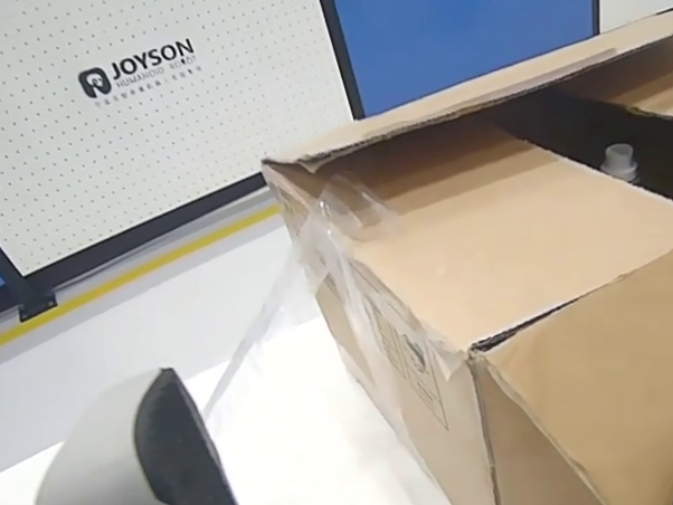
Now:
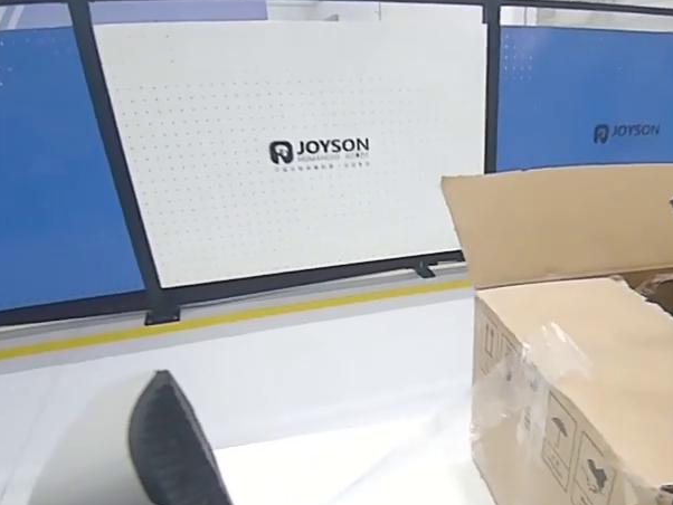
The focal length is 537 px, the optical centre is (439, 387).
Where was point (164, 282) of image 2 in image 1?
[23, 269]
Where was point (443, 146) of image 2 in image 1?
[276, 26]
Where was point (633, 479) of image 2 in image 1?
[439, 345]
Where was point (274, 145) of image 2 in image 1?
[84, 76]
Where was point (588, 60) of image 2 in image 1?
out of view
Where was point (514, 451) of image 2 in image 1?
[361, 346]
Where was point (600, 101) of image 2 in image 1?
out of view
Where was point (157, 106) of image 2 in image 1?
out of view
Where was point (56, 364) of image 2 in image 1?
out of view
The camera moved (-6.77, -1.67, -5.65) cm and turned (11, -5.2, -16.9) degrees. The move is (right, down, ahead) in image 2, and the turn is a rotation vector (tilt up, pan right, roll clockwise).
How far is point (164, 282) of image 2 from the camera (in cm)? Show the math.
Same point in image 1: (23, 269)
Lens distortion: too large to triangulate
Depth by eye ≈ 216.6 cm
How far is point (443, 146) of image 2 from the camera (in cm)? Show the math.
Same point in image 1: (276, 26)
Lens distortion: too large to triangulate
Depth by eye ≈ 231.1 cm
